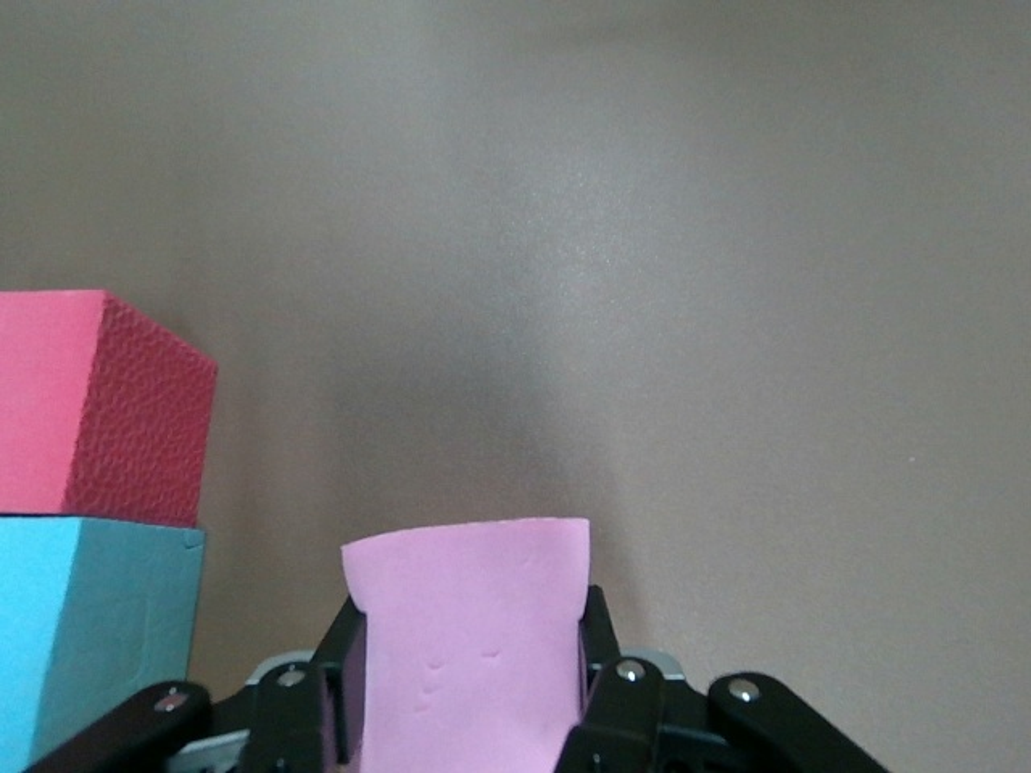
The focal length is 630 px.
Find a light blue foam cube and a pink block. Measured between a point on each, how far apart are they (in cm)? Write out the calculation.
Light blue foam cube: at (99, 595), depth ≈ 15.5 cm
Pink block: at (105, 395), depth ≈ 16.4 cm
Gap in the image plane ≈ 5.0 cm
Depth gap = 16.4 − 15.5 = 0.9 cm
Distance = √(gap in the image plane² + depth gap²) = √(5.0² + 0.9²) = 5.1 cm
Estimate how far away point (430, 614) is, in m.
0.14
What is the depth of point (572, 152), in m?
0.24
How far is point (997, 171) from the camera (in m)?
0.23
